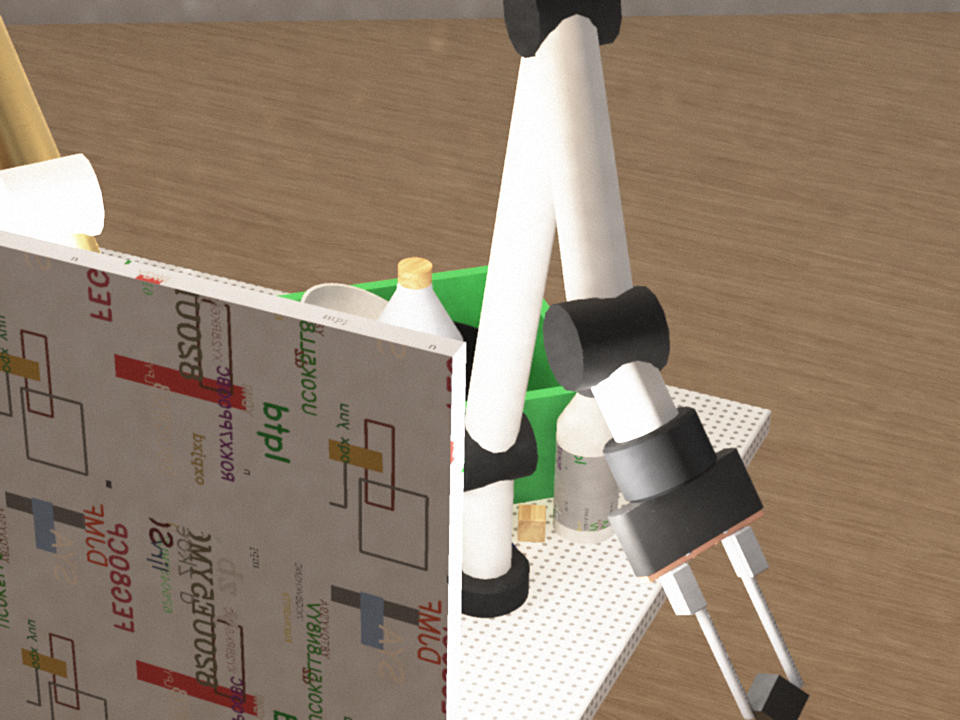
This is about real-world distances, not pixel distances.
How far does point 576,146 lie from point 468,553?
0.554 metres

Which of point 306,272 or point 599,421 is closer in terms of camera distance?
point 599,421

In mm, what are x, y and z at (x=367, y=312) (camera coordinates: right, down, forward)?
(-113, -48, 2366)

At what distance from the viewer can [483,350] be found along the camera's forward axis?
200.8 centimetres

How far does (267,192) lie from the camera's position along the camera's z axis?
15.258ft

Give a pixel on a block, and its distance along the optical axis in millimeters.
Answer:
(776,698), 1687 millimeters

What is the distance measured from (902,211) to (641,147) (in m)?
0.563

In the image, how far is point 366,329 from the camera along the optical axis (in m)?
1.546

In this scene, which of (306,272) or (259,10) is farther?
(259,10)

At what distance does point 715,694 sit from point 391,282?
45.41 inches

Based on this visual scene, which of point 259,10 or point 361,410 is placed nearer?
point 361,410

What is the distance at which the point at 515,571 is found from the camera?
2.165 meters

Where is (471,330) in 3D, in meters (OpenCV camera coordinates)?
(-0.009, -0.030, 2.437)

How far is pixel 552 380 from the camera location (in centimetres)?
239.1

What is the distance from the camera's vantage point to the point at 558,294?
4.329m

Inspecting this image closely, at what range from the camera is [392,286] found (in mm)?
2440

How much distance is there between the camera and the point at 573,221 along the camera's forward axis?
1689mm

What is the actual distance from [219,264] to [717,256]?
0.937 meters
